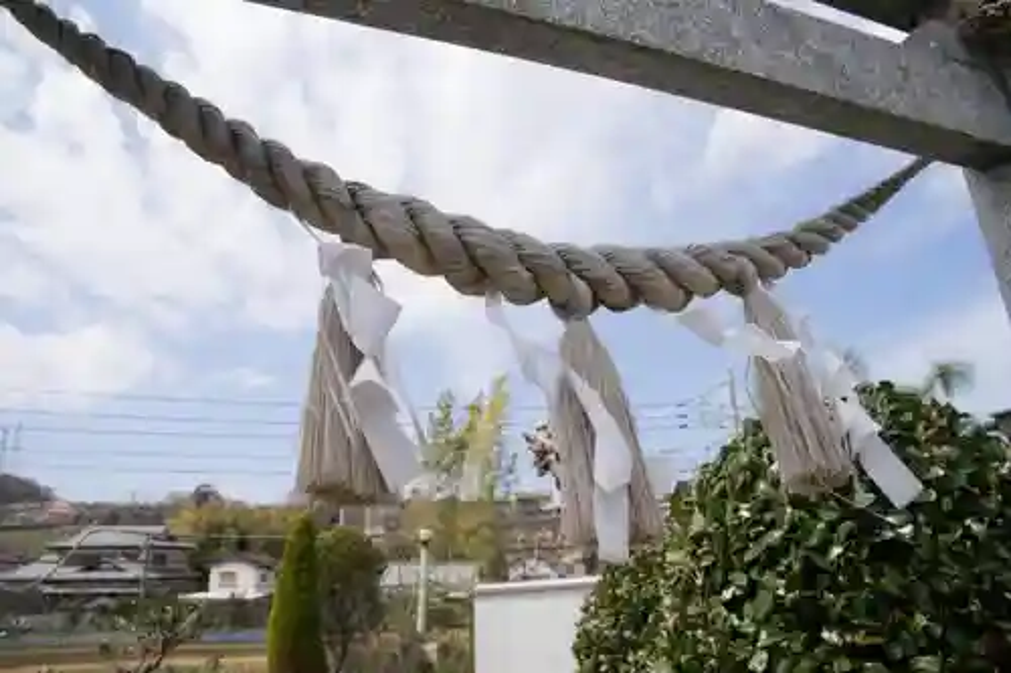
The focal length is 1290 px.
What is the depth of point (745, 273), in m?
2.249
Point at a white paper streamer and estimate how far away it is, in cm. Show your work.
Location: (603, 429)
Opposite edges: (496, 296), (627, 558)
Size in pixels = √((627 − 496)² + (558 − 296)²) = 293 px
Actual size ≈ 45.9 cm
Depth = focal length × actual size / size in pixels = 1290 × 45.9 / 293 = 202.1 cm
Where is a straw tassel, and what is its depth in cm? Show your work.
Location: (583, 441)
Opposite edges: (575, 320), (591, 554)
Size in pixels = √((591 − 575)² + (554 − 320)²) = 235 px
Actual size ≈ 37.5 cm
Depth = focal length × actual size / size in pixels = 1290 × 37.5 / 235 = 205.9 cm
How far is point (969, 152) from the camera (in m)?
2.693
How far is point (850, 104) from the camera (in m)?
2.502
